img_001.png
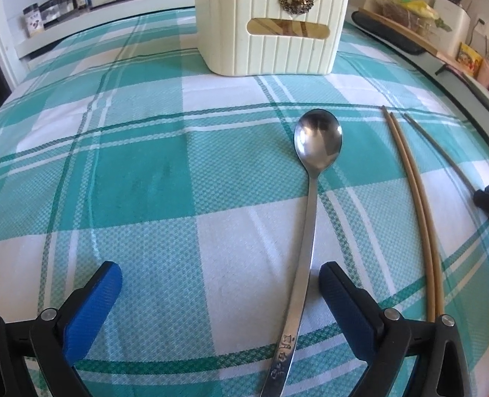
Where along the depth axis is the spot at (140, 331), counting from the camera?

8.9 cm

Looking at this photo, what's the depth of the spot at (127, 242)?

11.4 cm

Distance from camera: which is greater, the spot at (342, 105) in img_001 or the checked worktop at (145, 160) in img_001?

The spot at (342, 105) in img_001

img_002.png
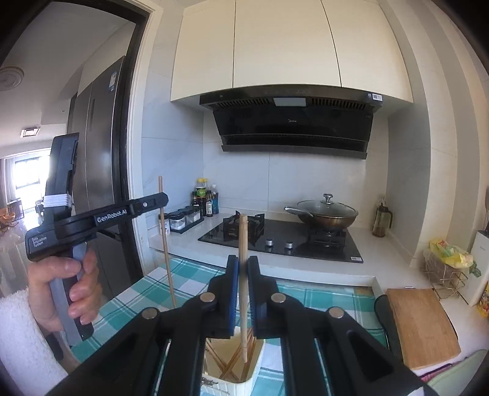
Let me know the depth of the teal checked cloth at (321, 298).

54.0 cm

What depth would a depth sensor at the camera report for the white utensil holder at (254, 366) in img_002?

23.1 cm

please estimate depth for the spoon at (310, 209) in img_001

13.5 cm

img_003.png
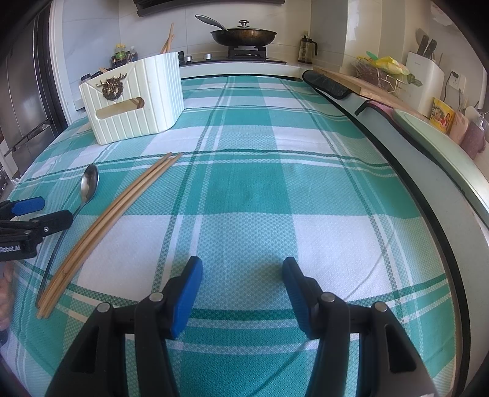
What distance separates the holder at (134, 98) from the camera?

20.3 cm

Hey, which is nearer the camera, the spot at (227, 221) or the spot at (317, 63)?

The spot at (227, 221)

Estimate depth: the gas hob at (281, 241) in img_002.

86.4 cm

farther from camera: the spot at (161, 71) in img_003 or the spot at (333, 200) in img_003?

The spot at (161, 71) in img_003

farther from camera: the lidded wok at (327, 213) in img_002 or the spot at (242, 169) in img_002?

The spot at (242, 169) in img_002

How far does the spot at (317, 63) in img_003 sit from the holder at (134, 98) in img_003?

105.0 cm

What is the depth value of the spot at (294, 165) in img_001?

15.5 cm

